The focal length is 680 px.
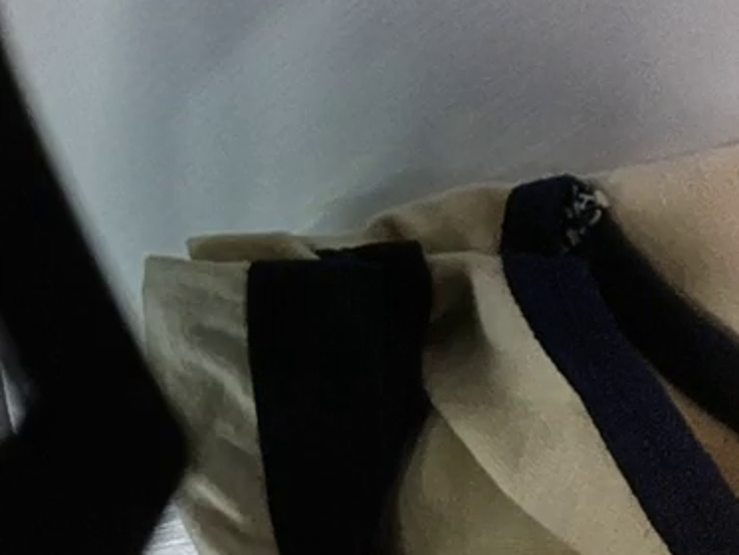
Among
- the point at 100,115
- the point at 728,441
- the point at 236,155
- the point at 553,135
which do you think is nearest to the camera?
the point at 728,441

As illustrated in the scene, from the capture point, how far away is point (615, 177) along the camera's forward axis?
73 millimetres

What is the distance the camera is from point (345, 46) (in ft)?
0.341

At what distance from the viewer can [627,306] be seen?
0.071 m

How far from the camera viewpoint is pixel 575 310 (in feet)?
0.233

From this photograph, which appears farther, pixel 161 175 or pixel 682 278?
pixel 161 175

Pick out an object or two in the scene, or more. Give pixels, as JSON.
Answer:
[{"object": "black band", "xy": [339, 433]}]

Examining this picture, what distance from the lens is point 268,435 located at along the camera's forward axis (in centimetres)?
7.5

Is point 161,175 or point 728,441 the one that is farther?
point 161,175

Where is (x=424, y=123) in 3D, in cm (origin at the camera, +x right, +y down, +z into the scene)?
(0.8, -2.2, 9.6)

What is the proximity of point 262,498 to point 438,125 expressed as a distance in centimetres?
5.5

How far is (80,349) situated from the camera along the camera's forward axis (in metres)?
0.043

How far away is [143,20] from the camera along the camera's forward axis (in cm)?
13.4

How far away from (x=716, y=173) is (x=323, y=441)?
0.172ft

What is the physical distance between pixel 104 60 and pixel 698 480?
0.142 m

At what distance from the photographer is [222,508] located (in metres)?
0.076

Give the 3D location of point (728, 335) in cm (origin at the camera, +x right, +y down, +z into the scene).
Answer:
(3.8, 0.6, 6.5)
